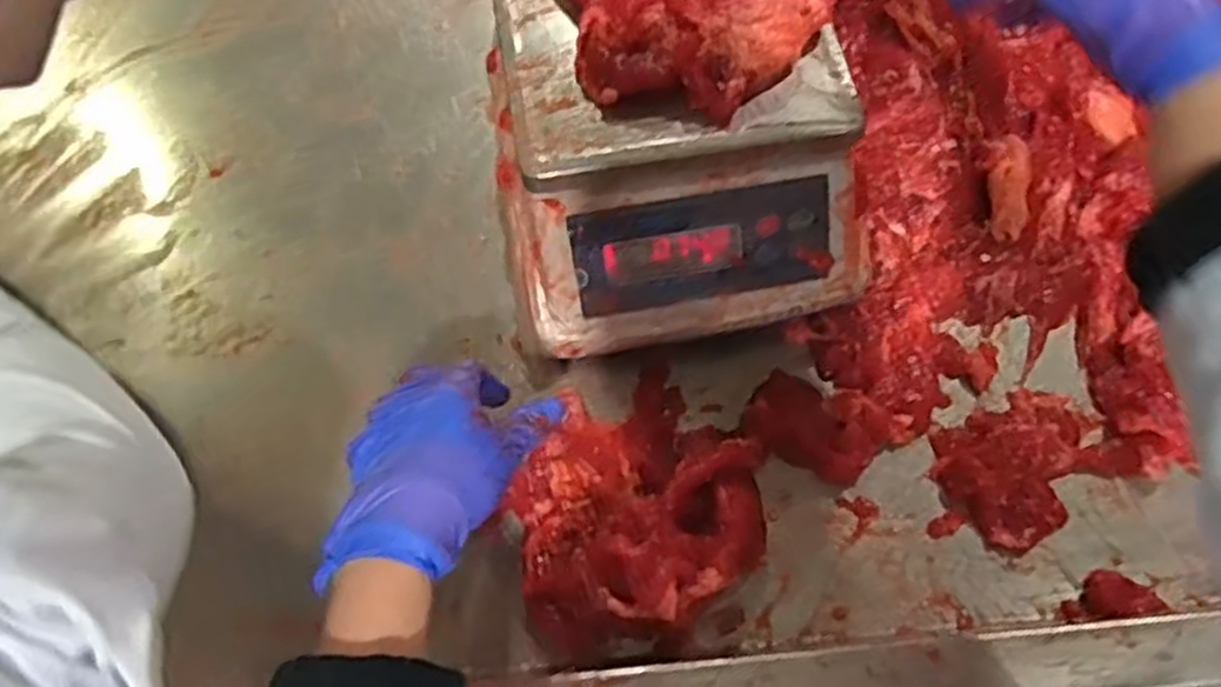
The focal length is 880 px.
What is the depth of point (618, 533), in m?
0.514
